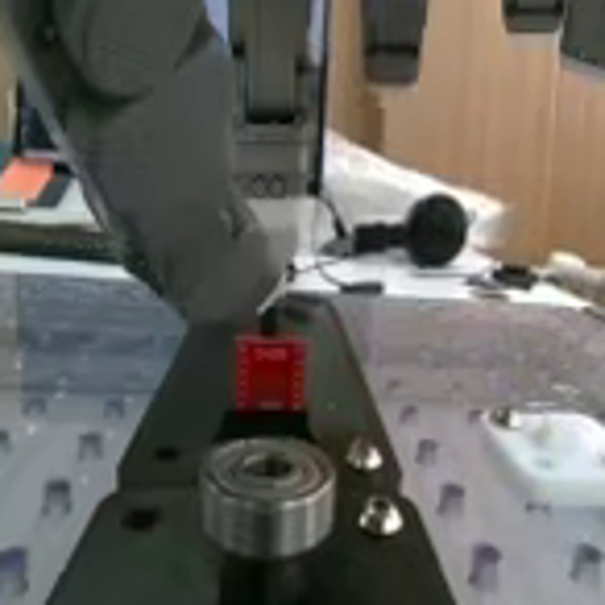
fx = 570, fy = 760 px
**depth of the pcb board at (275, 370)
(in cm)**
15.5 centimeters

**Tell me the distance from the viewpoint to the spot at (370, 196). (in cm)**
107.0 centimeters

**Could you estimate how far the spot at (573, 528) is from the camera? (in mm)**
140 millimeters

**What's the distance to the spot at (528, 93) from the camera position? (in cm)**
256.2 centimeters

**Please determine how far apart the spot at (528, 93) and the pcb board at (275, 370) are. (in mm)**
2746 millimeters

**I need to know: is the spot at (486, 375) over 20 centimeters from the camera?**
yes

